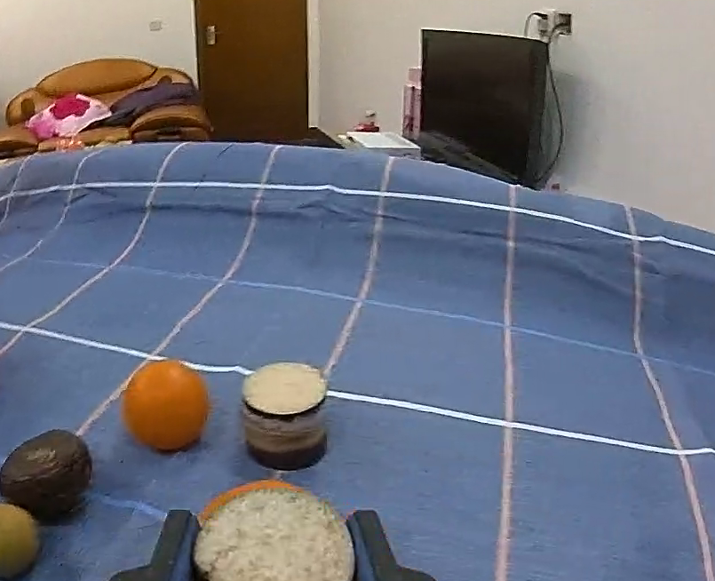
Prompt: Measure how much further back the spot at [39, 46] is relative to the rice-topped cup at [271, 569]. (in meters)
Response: Looks like 3.314 metres.

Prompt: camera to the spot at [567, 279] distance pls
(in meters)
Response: It's 0.337 metres away.

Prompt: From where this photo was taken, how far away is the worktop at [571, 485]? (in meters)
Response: Somewhere near 0.203 metres.

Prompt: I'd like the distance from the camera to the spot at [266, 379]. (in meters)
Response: Around 0.210 metres.

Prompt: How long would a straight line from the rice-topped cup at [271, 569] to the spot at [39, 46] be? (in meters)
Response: Around 4.535 metres, point to point.

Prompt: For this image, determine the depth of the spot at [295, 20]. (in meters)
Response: The camera is 4.051 metres from the spot at [295, 20].

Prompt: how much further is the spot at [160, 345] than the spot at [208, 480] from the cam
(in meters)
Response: 0.082 metres more distance.

